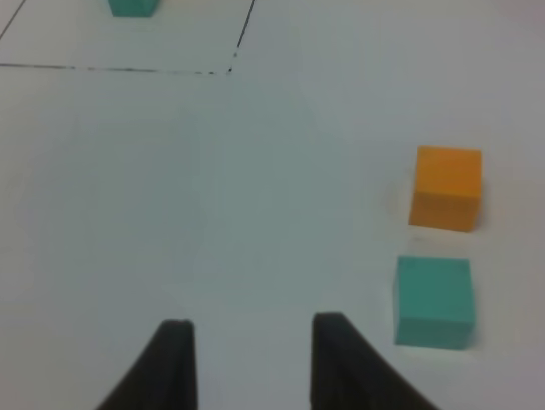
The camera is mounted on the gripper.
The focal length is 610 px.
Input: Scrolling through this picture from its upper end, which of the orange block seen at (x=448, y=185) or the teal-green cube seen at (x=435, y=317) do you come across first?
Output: the orange block
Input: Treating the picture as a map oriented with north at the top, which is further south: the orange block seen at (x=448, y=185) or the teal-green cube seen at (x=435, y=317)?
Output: the teal-green cube
